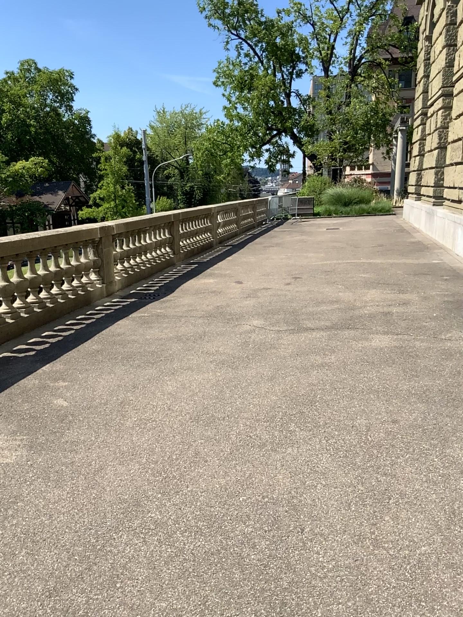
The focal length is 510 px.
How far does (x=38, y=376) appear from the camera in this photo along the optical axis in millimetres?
4457

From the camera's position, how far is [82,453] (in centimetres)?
301

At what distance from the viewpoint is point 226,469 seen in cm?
275

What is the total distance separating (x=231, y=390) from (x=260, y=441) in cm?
81

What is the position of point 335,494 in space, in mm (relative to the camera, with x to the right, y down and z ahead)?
(508, 933, 2488)

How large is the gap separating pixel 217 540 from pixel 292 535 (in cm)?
32

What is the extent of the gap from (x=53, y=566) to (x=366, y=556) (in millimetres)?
1279

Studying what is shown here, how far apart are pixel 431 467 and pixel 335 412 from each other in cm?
82

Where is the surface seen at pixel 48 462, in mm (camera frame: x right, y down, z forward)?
(-1041, 921, 2932)

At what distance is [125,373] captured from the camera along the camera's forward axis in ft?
14.1

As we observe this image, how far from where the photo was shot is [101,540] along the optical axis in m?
2.25

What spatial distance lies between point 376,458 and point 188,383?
1663 mm

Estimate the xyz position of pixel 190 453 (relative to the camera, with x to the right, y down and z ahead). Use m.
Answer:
(-0.23, 0.87, 2.94)

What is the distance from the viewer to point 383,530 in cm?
222

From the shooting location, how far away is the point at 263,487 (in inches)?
101

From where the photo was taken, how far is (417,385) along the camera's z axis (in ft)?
12.3

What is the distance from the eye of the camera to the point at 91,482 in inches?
106
